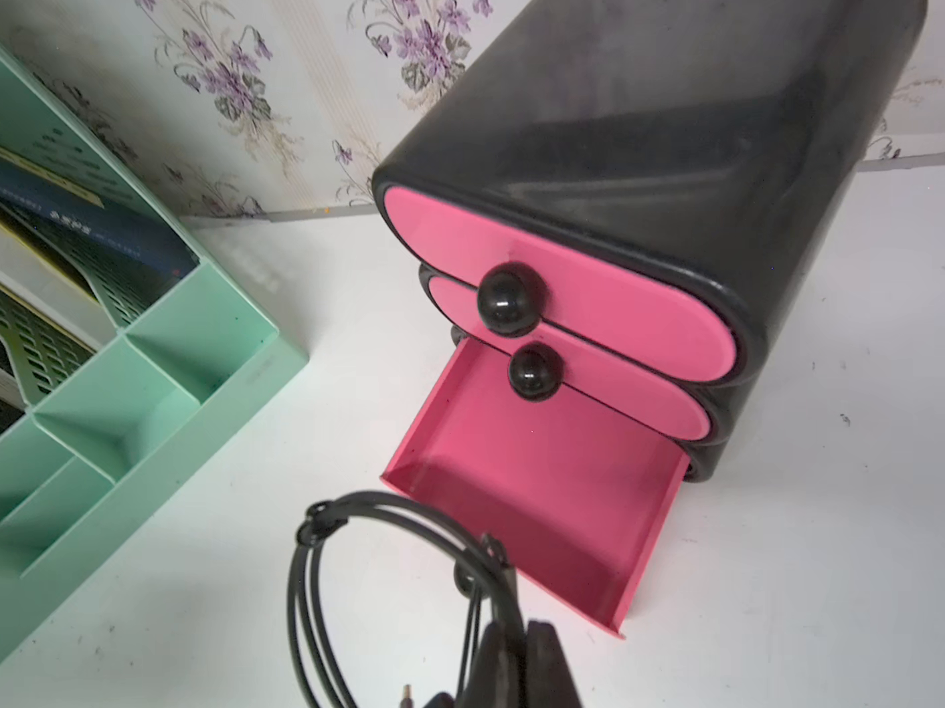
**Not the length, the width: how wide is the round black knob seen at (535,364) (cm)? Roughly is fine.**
about 3 cm

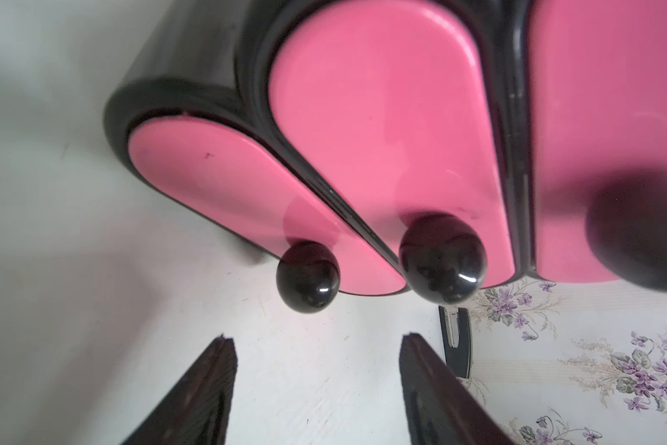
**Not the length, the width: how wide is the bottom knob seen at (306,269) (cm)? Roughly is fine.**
about 3 cm

